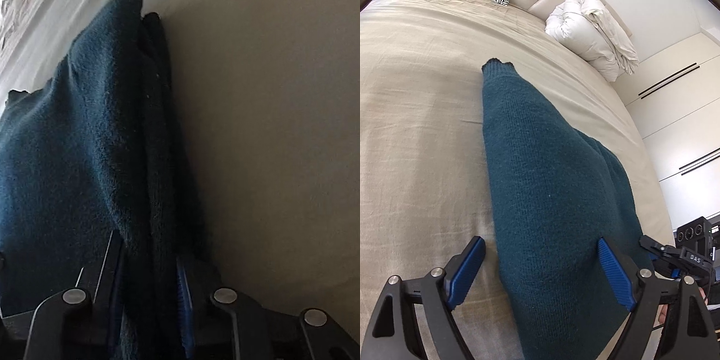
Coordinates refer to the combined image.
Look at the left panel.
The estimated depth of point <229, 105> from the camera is 14.7 centimeters.
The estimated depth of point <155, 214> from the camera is 11.2 centimeters.
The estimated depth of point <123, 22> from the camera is 14.0 centimeters.
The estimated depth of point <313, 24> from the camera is 11.5 centimeters.
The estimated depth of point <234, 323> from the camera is 6.9 centimeters.
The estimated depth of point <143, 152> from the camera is 12.2 centimeters.
